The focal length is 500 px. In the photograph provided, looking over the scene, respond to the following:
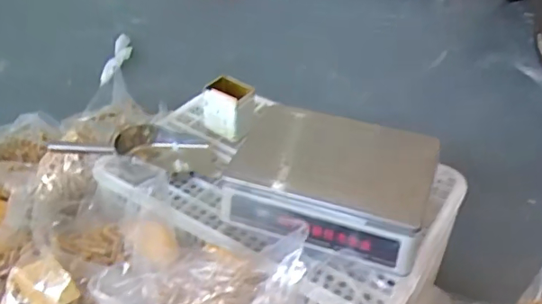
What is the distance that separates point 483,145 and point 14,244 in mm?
1481

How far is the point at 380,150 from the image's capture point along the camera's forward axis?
0.922 metres

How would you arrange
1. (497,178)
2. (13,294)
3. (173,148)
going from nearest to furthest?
(13,294)
(173,148)
(497,178)

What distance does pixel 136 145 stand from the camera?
94.4cm

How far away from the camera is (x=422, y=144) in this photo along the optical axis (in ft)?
2.888

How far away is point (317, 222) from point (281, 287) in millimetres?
122

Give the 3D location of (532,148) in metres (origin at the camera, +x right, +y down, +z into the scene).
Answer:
(0.926, -0.011, 1.786)

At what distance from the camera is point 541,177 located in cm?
169.6

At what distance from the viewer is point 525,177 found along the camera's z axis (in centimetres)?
165.4

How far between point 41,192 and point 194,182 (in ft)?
1.057

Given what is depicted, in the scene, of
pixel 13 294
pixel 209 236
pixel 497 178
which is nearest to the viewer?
pixel 13 294

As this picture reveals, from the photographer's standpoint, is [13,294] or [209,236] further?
[209,236]

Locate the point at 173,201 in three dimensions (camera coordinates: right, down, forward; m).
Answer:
(-0.167, 0.084, 0.863)

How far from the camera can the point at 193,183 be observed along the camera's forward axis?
2.968ft

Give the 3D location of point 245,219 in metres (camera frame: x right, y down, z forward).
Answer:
(-0.040, 0.104, 0.778)

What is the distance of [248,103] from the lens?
38.83 inches

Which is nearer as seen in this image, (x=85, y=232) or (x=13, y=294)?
(x=13, y=294)

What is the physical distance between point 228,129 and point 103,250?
1.131 ft

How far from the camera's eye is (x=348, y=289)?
29.20 inches

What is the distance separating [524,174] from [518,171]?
0.021 m

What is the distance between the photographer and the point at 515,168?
66.60 inches

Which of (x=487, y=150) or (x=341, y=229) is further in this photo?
(x=487, y=150)

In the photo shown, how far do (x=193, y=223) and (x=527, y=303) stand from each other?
1.964 feet
